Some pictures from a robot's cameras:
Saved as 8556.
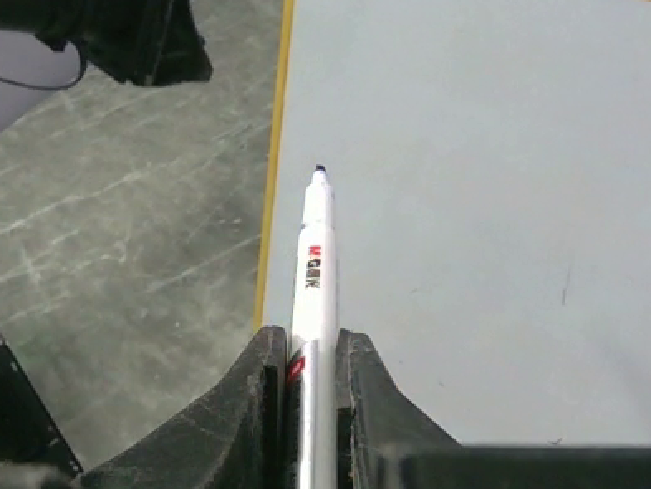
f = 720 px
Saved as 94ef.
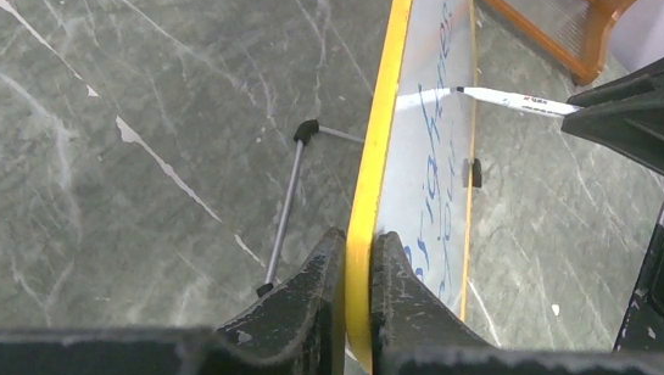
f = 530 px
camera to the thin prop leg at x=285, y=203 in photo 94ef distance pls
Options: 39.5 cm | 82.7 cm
39.5 cm
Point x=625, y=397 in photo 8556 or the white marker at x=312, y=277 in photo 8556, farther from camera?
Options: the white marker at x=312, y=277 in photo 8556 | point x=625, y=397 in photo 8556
point x=625, y=397 in photo 8556
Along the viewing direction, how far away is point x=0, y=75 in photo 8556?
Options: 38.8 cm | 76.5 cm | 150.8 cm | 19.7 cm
76.5 cm
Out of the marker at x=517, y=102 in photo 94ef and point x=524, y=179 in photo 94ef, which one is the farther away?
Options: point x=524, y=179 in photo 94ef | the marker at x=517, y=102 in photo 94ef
point x=524, y=179 in photo 94ef
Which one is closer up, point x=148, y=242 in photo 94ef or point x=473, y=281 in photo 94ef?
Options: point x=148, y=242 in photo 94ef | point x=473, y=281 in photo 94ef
point x=148, y=242 in photo 94ef
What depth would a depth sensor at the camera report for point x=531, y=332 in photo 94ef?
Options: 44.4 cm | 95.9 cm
44.4 cm
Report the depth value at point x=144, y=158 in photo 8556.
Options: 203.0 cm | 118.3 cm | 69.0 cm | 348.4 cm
69.0 cm
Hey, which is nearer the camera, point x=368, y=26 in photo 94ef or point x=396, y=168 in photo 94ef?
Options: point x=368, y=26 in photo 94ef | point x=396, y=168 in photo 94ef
point x=396, y=168 in photo 94ef
